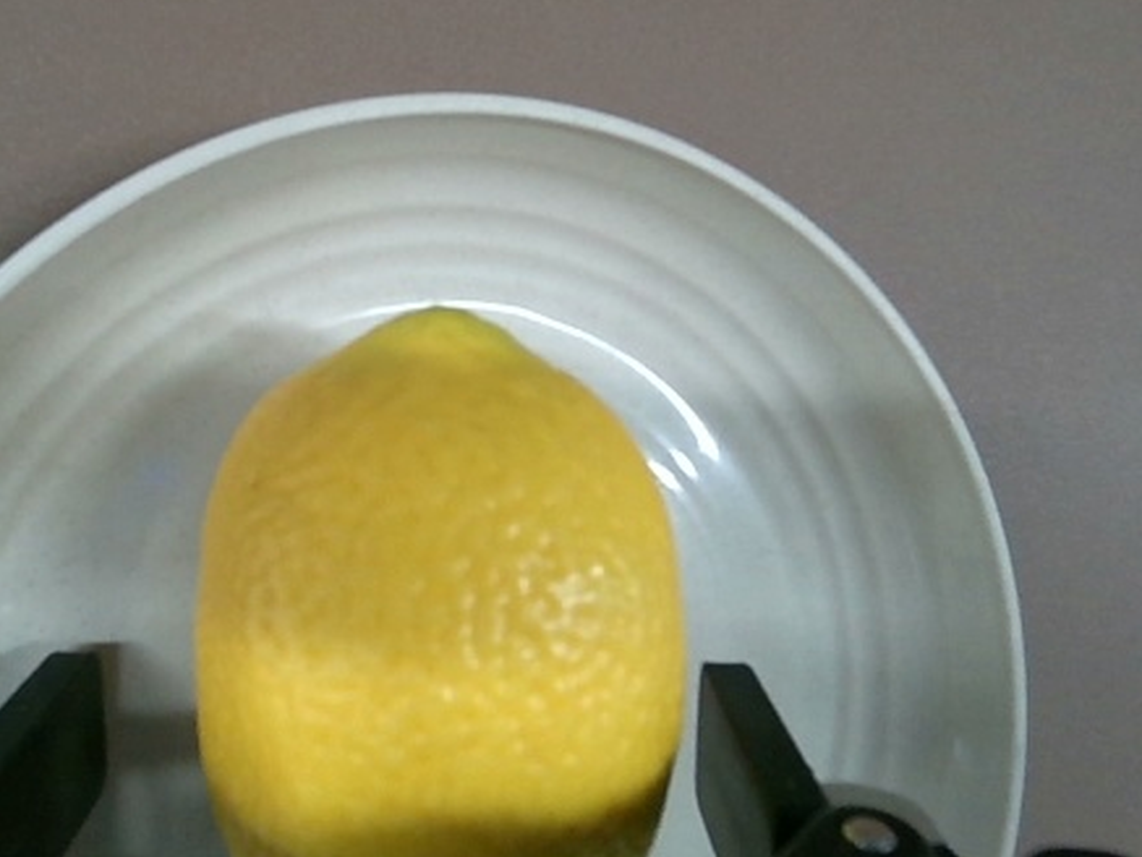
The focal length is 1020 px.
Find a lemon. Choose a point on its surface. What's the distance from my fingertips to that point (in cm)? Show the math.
Where the fingertips would meet: at (401, 710), depth ~ 16.4 cm
Lemon: at (442, 610), depth ~ 10.4 cm
Forward = object depth - fingertip depth = 10.4 - 16.4 = -6.0 cm
Right of the fingertips ~ 0.8 cm
Down from the fingertips ~ -3.3 cm
Distance = sqrt(forward**2 + right**2 + down**2) = sqrt((-6.0)**2 + 0.8**2 + (-3.3)**2) = 6.9 cm
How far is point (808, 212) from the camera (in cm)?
19.9
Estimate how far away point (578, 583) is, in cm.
10.7
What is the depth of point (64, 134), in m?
0.153
